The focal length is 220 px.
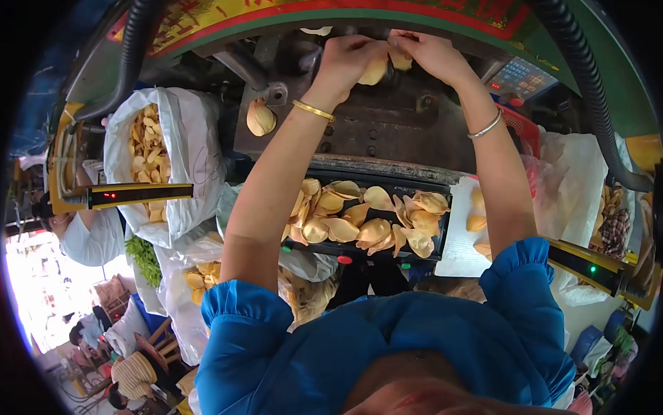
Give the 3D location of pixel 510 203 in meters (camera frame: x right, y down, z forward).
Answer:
(0.227, -0.007, 0.208)

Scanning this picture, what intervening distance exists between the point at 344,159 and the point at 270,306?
320mm

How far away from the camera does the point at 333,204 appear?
1.704ft

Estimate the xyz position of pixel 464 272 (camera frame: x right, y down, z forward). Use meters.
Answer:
(0.384, 0.186, 0.527)

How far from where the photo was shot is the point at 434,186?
489 millimetres

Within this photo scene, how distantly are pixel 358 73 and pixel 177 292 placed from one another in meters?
1.04

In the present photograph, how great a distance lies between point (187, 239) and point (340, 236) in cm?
72.4

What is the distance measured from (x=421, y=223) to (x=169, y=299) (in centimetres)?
95.6

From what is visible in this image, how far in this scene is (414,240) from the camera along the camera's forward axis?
0.51 m

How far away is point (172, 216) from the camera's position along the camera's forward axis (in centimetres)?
43.2

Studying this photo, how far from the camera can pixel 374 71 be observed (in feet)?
0.82

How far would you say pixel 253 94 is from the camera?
415 millimetres

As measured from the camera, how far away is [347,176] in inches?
20.62

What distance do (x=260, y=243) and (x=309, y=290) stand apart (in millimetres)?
621

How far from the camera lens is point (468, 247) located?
1.715 ft

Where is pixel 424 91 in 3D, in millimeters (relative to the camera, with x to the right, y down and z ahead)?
(142, -181, 281)

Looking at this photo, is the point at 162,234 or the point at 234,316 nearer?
the point at 234,316

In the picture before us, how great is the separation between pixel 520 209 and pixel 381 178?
13.25 inches

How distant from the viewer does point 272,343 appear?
17.3 cm
